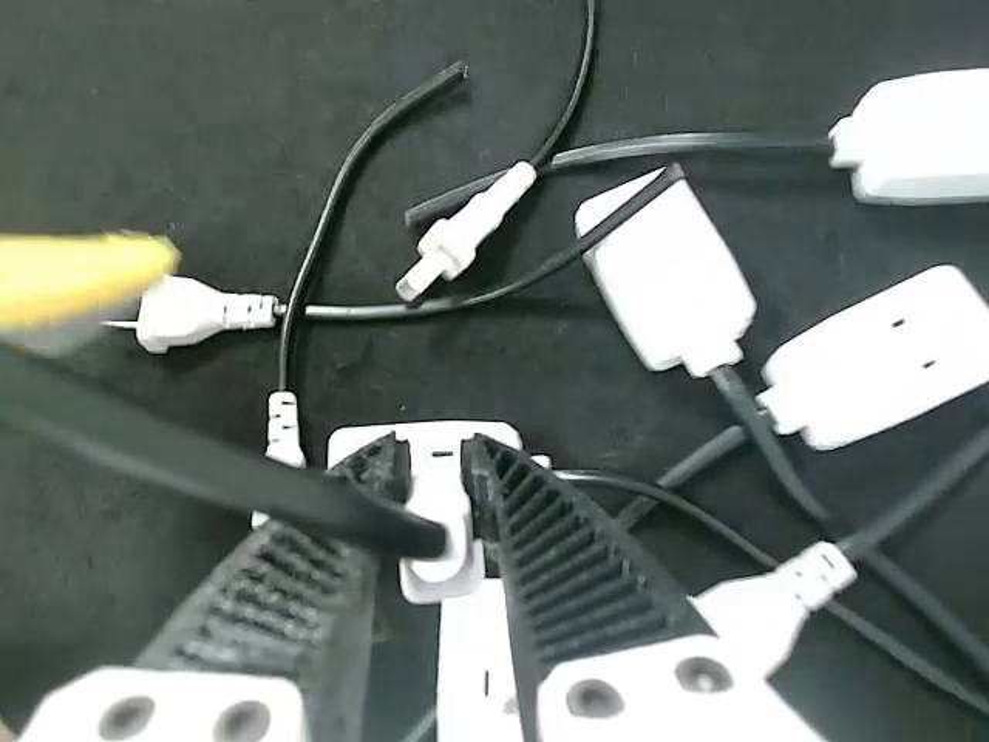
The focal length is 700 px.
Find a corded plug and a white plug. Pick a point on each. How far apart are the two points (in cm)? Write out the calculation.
Corded plug: at (912, 139), depth ≈ 18.4 cm
White plug: at (448, 246), depth ≈ 19.3 cm
Difference in the image plane ≈ 12.5 cm
Depth difference = 19.3 − 18.4 = 0.9 cm
Straight-line distance = √(difference in the image plane² + depth difference²) = √(12.5² + 0.9²) = 12.5 cm
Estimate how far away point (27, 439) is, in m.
0.21
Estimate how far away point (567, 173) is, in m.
0.22
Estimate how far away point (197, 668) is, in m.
0.08
